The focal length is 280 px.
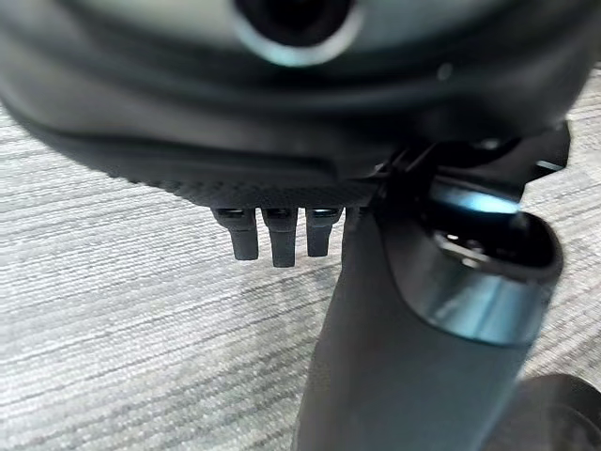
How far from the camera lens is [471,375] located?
56 mm

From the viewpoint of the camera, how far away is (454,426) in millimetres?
63

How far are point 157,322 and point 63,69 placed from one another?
19.1 cm

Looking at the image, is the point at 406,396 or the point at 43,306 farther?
the point at 43,306

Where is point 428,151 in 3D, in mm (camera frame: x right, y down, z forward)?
(25, -18, 61)

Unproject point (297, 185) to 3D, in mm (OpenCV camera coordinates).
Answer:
(-4, -13, 71)

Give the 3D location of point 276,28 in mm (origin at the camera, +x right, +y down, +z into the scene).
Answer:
(-5, -27, 37)

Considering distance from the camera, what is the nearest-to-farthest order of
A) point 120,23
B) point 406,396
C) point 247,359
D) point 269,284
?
point 120,23, point 406,396, point 247,359, point 269,284

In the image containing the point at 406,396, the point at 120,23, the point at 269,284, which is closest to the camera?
the point at 120,23

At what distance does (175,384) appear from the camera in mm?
175

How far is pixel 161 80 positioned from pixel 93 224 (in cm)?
25.5

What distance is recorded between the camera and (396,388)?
0.205 feet

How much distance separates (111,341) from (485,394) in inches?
8.39

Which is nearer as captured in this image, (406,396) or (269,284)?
(406,396)

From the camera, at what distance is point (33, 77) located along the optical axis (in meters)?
0.042

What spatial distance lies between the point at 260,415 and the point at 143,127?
17.0 centimetres

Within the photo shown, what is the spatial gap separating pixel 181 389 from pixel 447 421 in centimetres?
16.3

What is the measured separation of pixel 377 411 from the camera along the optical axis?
0.223 feet

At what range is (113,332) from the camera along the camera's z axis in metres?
0.191

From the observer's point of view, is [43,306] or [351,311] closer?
[351,311]

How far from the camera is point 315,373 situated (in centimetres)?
8.9

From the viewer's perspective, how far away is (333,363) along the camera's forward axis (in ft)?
0.251

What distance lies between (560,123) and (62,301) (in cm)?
27.2
